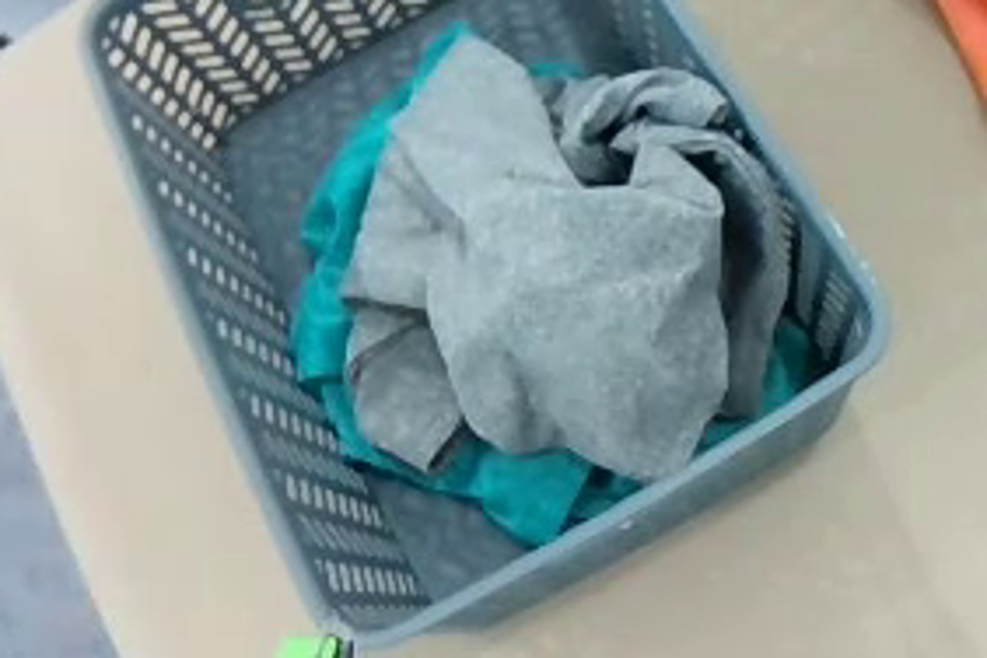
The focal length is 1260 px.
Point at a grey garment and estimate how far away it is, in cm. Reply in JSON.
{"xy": [530, 299], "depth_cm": 43.4}
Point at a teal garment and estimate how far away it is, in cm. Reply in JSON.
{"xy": [537, 495], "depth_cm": 50.8}
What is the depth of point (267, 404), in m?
0.475
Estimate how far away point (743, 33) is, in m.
0.608
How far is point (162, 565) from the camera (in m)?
0.545
